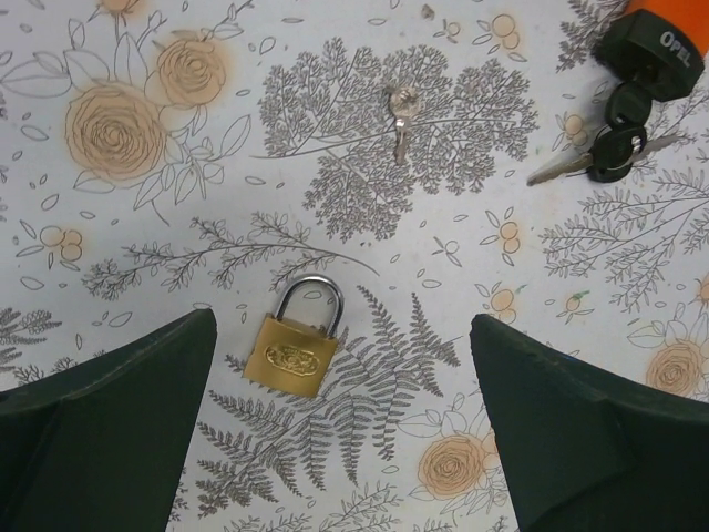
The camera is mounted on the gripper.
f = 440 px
Input: Assuming the axes x right, y down, z forward, what is the location of the plain silvery key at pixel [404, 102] in cm relative to the camera?
Output: (2.7, -7.6, 19.7)
Input: Estimate the small brass padlock's position minus the fingertip point, component-wise along the camera axes x right, y down, z forward, in cm.
Output: (-2.5, 2.4, 5.2)
